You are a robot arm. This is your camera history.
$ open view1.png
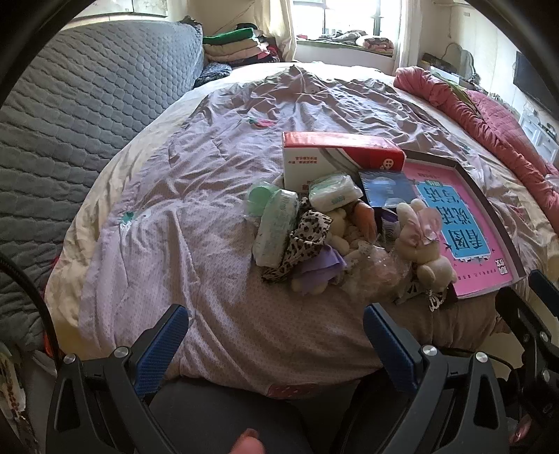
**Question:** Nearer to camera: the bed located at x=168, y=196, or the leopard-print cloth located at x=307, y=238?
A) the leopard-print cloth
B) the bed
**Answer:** A)

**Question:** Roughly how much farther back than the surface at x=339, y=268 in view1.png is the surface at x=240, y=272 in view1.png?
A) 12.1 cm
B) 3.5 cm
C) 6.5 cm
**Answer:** B)

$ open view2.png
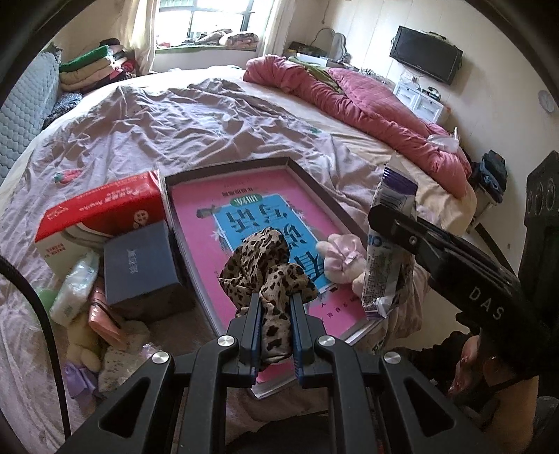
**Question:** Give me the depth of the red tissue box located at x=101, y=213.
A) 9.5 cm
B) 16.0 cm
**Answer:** B)

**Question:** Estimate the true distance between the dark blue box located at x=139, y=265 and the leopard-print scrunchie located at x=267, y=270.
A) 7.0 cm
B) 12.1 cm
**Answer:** B)

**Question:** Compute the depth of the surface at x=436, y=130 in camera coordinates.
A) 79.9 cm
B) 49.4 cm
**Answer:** A)

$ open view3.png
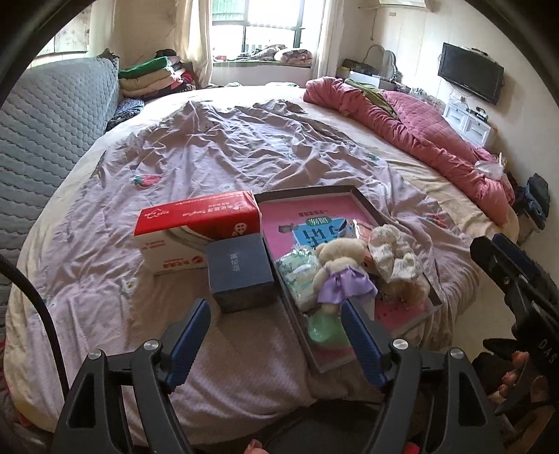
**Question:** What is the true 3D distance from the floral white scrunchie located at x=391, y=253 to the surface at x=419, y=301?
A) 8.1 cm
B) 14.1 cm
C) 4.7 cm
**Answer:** A)

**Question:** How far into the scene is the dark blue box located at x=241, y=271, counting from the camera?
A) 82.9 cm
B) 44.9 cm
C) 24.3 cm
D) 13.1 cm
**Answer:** C)

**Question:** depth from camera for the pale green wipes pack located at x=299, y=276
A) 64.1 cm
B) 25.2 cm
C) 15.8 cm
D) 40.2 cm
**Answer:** B)

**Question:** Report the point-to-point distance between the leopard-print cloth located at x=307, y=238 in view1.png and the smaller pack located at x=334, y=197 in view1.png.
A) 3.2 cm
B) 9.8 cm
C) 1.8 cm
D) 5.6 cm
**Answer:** D)

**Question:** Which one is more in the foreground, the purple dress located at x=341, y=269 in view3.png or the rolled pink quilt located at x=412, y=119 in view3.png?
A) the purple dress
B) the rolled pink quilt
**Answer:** A)

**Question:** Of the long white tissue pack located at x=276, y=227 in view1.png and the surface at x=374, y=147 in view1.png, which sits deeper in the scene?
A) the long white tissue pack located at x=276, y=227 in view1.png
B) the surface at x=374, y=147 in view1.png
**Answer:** B)

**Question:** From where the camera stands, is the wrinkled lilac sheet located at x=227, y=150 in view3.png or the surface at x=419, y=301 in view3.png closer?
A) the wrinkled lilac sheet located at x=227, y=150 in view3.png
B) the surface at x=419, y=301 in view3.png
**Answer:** B)

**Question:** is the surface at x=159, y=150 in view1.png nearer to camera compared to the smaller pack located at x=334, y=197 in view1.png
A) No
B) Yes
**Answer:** A)

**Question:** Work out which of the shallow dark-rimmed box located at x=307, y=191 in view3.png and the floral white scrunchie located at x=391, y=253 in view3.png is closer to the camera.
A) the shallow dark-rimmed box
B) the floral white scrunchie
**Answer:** B)

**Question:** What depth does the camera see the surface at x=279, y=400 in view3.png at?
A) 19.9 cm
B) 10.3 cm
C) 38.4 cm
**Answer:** A)

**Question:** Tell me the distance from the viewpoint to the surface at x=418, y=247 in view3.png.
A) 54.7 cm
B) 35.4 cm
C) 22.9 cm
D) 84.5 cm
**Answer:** B)

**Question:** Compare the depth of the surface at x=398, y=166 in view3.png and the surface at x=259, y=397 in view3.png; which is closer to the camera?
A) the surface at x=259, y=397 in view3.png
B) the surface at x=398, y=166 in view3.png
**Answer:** A)

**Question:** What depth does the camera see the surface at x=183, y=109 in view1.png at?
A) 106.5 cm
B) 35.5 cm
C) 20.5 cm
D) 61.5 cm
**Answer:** D)

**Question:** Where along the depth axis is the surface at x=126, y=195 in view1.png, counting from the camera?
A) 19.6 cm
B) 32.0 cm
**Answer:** B)

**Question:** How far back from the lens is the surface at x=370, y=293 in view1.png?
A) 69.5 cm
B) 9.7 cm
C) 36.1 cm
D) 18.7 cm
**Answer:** D)

